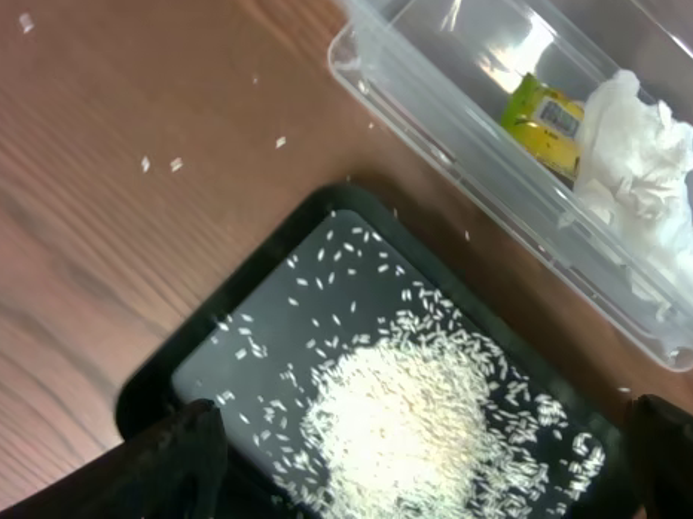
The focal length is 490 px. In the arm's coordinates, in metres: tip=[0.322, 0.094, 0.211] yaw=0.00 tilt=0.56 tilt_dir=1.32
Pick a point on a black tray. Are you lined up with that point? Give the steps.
Black tray: pixel (155, 390)
Spot straight below the gripper: (366, 331)
Gap right in the picture ≈ -0.124 m
Gap up in the picture ≈ -0.034 m
Picture right, in the arm's axes = (cos(yaw), sin(yaw)) = (cos(0.00), sin(0.00)) = (1.000, 0.000)
Picture up, in the arm's axes = (-sin(yaw), cos(yaw)) = (0.000, 1.000)
Move = gap right × picture right + gap up × picture up = -0.124 × (1.000, 0.000) + (-0.034) × (0.000, 1.000) = (-0.124, -0.034) m
New position = tip + move = (0.322, 0.094) + (-0.124, -0.034) = (0.198, 0.060) m
Length of the move = √((-0.124)² + (-0.034)²) = 0.129 m
Lined up (within 0.02 m)? 0.129 ≥ 0.02, so no
